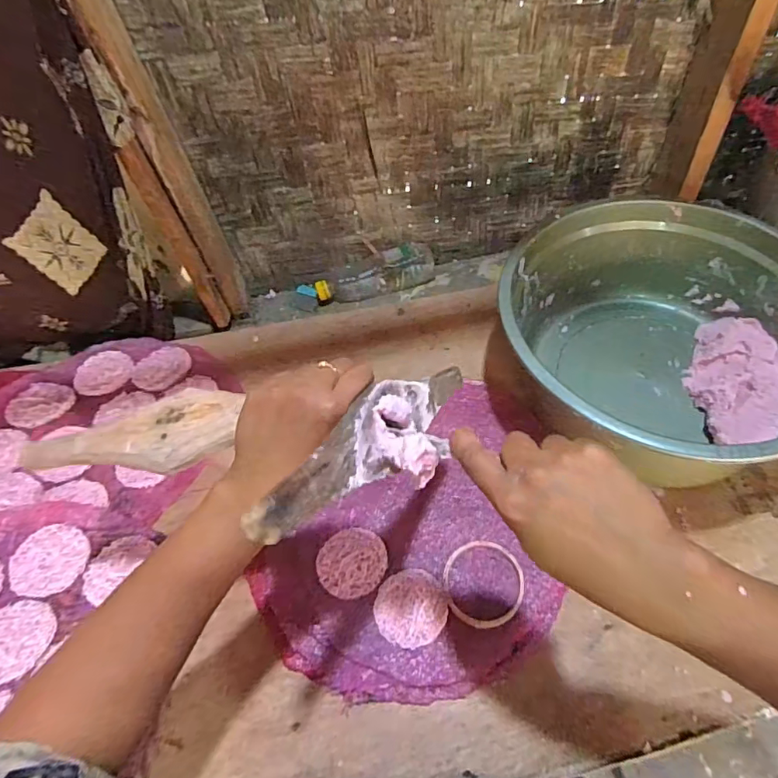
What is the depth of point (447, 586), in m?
0.57
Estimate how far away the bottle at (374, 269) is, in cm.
99.7
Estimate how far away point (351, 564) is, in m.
0.59
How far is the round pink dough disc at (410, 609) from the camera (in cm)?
55.9
